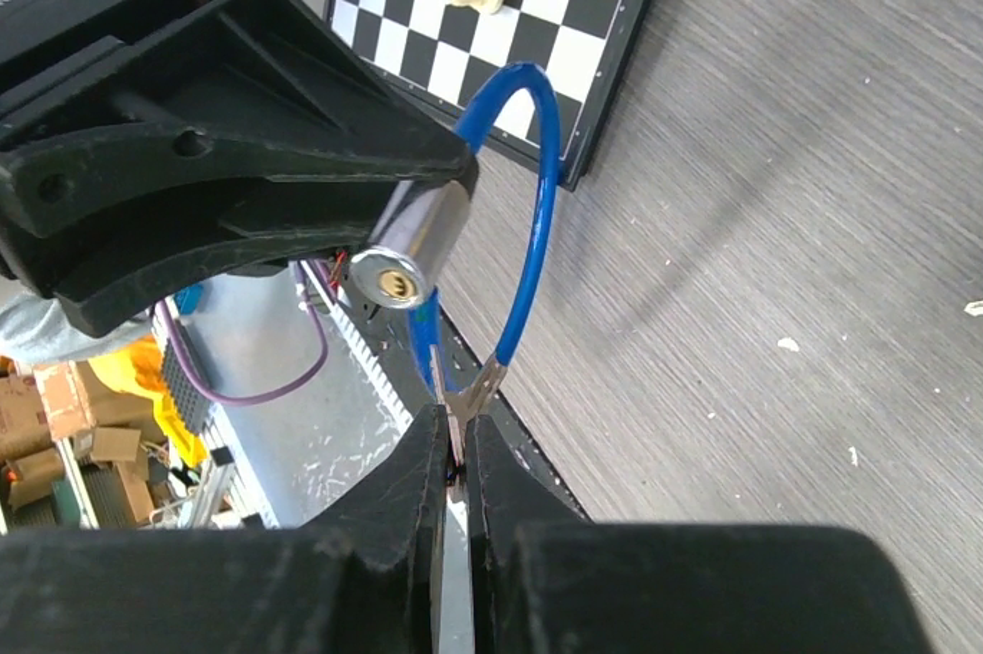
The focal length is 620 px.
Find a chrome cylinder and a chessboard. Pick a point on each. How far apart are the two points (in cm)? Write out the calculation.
Chrome cylinder: pixel (398, 264), depth ≈ 17.5 cm
Chessboard: pixel (435, 46), depth ≈ 45.3 cm
Gap in the image plane ≈ 19.7 cm
Depth gap = 45.3 − 17.5 = 27.8 cm
Straight-line distance = √(gap in the image plane² + depth gap²) = √(19.7² + 27.8²) = 34.1 cm
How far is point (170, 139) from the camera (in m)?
0.152
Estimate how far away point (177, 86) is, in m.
0.169
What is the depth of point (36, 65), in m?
0.147
